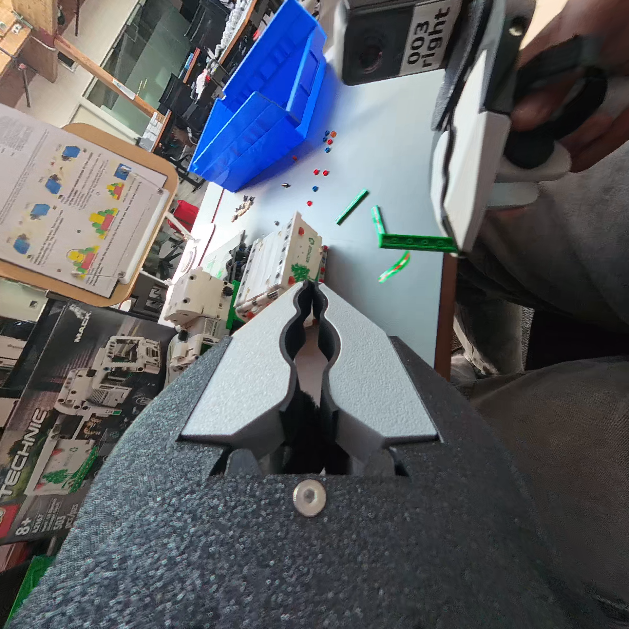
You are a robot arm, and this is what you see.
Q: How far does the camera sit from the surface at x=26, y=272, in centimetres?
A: 50.8 cm
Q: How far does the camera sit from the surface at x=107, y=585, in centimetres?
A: 4.0 cm
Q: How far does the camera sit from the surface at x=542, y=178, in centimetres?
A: 13.9 cm
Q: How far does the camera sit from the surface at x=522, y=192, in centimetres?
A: 16.2 cm
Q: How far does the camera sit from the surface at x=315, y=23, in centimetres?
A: 44.9 cm
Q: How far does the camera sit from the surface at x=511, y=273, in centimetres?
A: 37.7 cm
